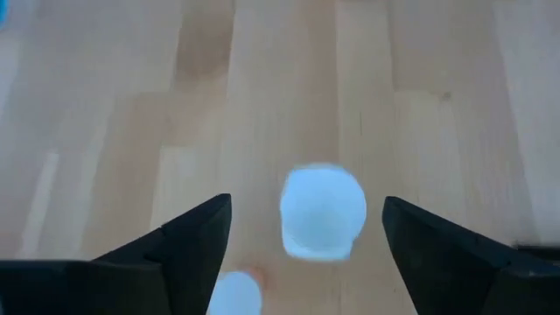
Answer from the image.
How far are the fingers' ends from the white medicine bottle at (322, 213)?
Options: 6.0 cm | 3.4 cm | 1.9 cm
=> 1.9 cm
